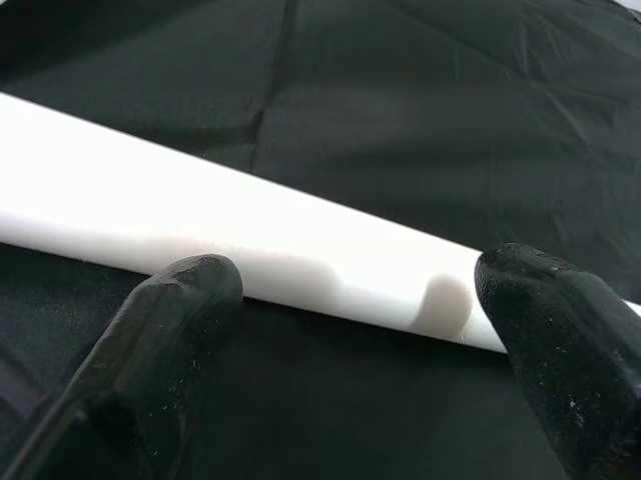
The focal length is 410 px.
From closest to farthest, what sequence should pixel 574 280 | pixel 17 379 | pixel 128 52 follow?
pixel 574 280 → pixel 17 379 → pixel 128 52

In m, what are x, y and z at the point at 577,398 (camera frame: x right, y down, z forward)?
(0.041, 0.025, 0.064)

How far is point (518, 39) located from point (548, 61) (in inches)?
1.30

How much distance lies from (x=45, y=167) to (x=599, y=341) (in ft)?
0.392

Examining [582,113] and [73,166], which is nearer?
[73,166]

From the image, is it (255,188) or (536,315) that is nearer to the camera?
(536,315)

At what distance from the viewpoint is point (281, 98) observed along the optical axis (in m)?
0.179

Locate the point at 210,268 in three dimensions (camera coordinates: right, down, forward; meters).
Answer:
(-0.024, 0.005, 0.087)

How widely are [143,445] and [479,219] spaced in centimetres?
16.9

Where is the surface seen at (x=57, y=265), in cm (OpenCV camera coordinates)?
(-7.4, 0.6, 11.2)

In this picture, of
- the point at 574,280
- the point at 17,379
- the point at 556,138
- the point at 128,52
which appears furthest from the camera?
the point at 556,138

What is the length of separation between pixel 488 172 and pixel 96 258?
0.181 m

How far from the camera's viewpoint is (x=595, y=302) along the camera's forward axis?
0.216 ft

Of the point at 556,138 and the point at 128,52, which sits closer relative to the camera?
the point at 128,52

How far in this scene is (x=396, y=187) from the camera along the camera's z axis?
0.179 metres

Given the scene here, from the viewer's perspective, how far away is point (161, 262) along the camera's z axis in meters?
0.106

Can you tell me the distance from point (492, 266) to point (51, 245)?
4.20 inches

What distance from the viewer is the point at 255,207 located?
0.111 meters

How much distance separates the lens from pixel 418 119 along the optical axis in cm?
20.9

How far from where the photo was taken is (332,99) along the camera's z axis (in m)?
0.192

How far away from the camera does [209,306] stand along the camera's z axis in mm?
78

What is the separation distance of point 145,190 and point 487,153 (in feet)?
0.580

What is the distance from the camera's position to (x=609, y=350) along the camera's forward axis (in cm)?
6.0
